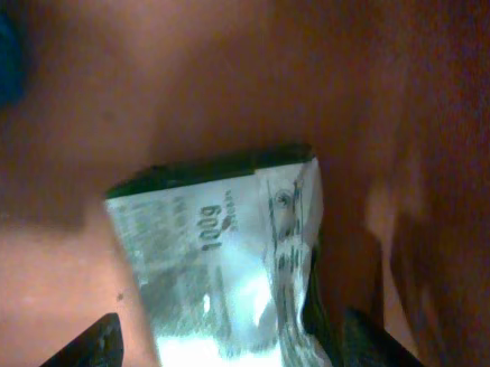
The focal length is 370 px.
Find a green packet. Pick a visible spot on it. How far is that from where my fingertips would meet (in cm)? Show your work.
Where the fingertips would meet: at (218, 333), depth ~ 9.5 cm
Green packet: at (218, 217), depth ~ 8.8 cm
Forward = object depth - fingertip depth = 8.8 - 9.5 = -0.7 cm
Right of the fingertips ~ 0.0 cm
Down from the fingertips ~ -3.1 cm
Straight-line distance = sqrt(forward**2 + right**2 + down**2) = sqrt((-0.7)**2 + 0.0**2 + (-3.1)**2) = 3.2 cm
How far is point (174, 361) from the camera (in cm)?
9.9
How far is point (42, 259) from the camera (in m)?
0.13
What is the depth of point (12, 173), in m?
0.12
